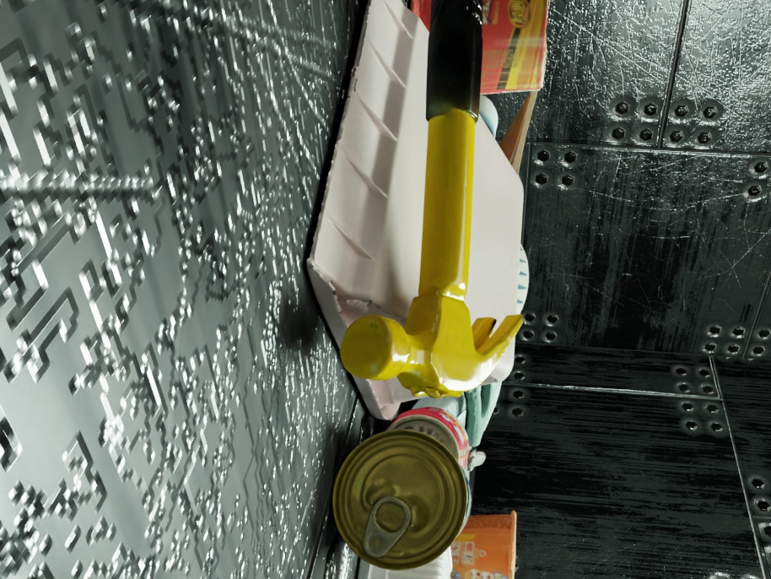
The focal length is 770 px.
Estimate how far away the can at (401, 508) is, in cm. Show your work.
Endpoints: (402, 429), (402, 570)
Actual size ≈ 8.7 cm
Size in pixels = 570 − 429 = 141 px
Distance from the camera = focal length × actual size ÷ size in pixels = 770 × 8.7 ÷ 141 = 47.5 cm
